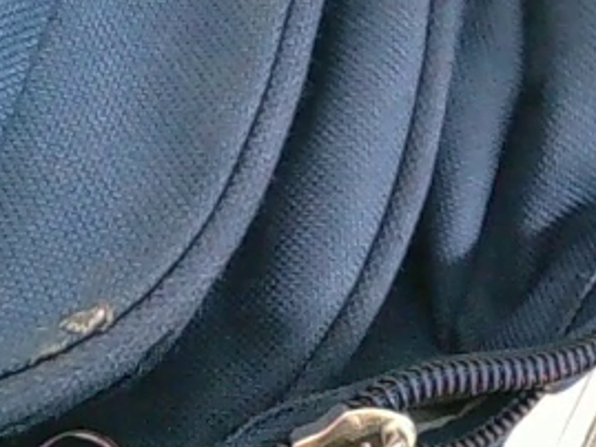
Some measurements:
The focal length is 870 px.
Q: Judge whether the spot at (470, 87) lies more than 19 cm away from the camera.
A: no
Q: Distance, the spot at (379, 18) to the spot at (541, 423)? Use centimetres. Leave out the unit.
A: 20.3
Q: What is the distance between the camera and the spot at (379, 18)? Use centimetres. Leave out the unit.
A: 13.3
